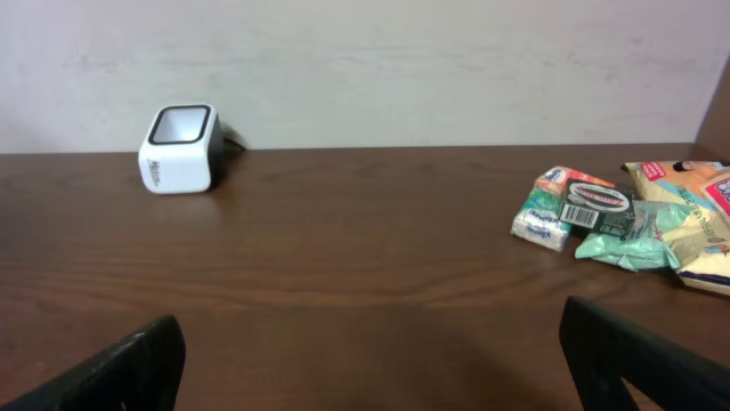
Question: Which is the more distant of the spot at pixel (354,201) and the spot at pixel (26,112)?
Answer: spot at pixel (26,112)

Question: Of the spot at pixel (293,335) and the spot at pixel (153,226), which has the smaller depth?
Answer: spot at pixel (293,335)

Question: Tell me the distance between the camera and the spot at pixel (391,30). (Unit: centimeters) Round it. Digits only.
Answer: 52

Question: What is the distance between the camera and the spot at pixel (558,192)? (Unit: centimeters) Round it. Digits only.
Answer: 41

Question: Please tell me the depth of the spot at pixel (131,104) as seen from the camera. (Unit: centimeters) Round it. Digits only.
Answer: 58

